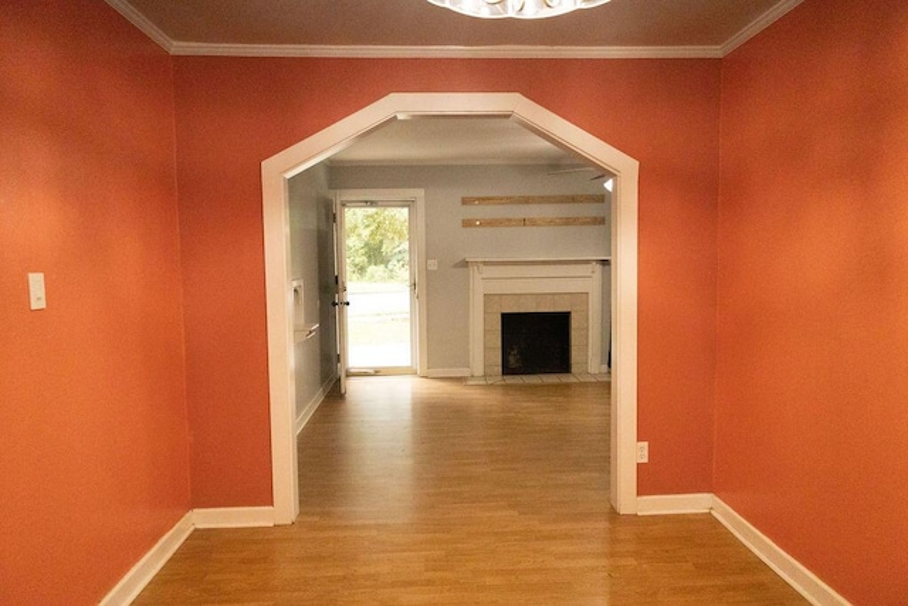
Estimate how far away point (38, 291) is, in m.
1.921
